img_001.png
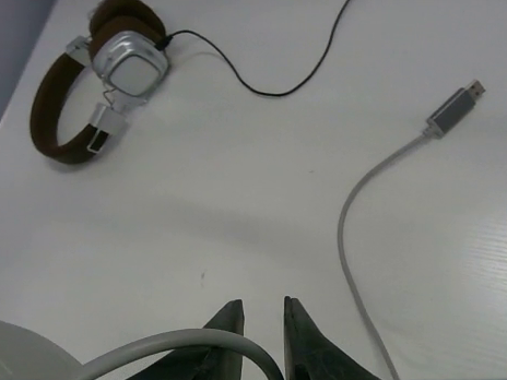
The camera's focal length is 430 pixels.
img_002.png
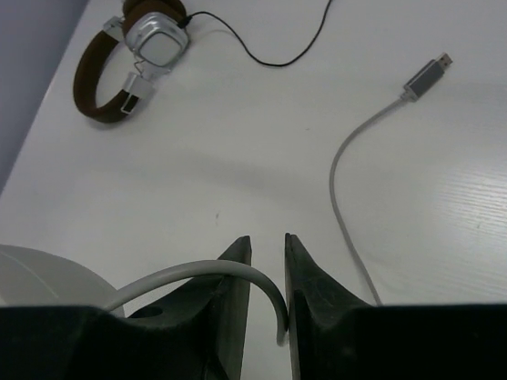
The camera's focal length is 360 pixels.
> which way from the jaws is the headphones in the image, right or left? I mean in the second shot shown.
left
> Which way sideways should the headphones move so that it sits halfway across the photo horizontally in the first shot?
right
